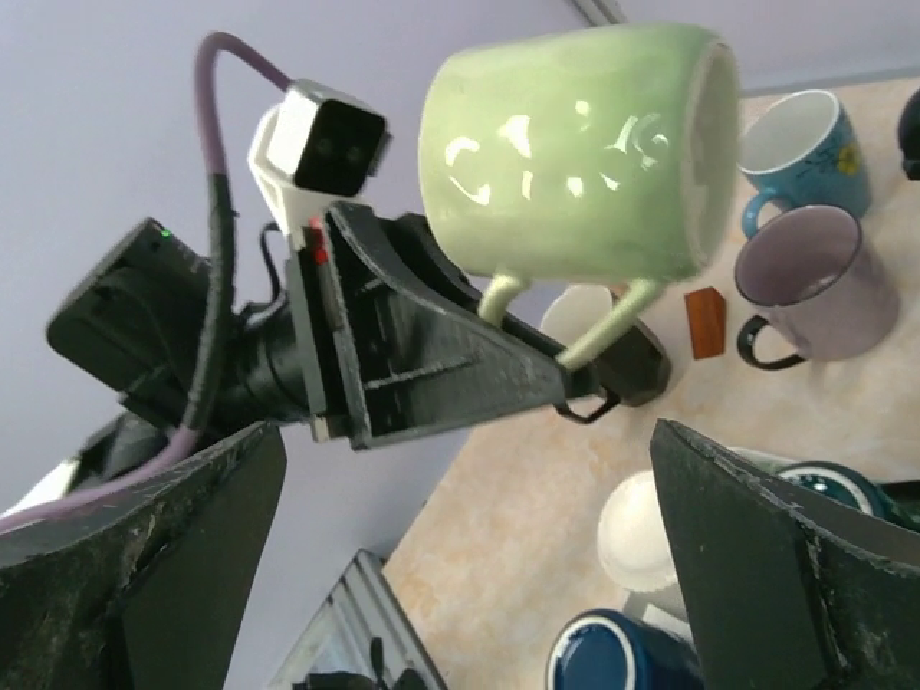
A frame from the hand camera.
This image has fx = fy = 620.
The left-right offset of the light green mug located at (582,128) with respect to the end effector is 3.2 centimetres to the right.
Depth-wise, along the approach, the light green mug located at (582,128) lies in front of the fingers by 8.1 centimetres.
